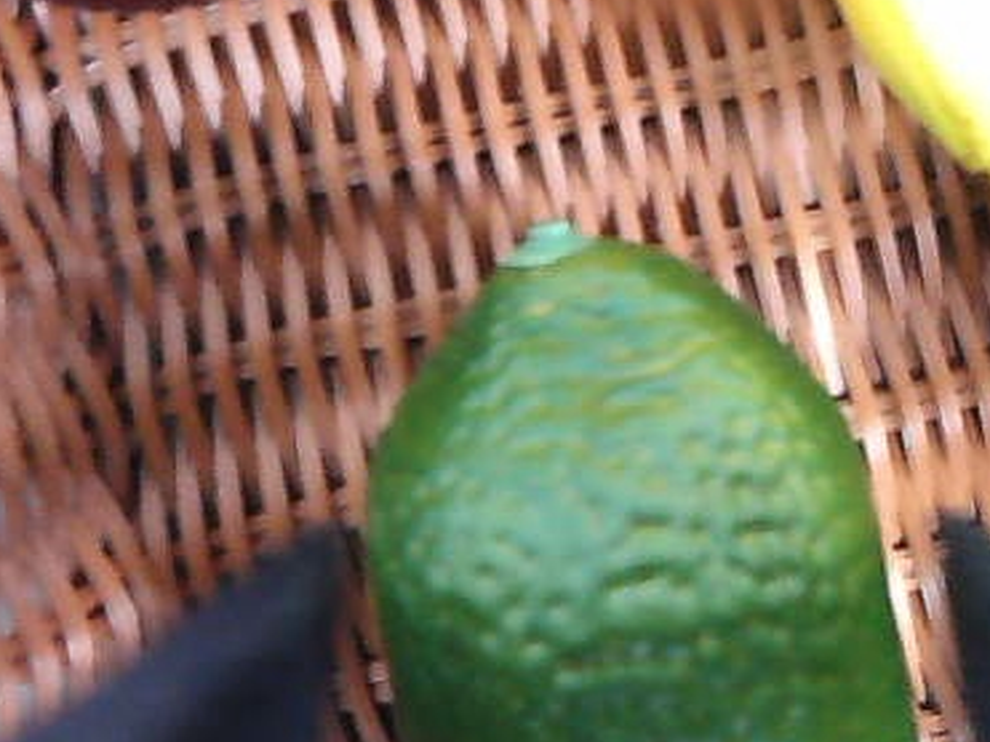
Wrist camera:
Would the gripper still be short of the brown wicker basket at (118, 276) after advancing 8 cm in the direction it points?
nope

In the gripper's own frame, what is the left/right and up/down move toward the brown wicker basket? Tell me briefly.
6.8 cm left and 1.4 cm up in the gripper frame.

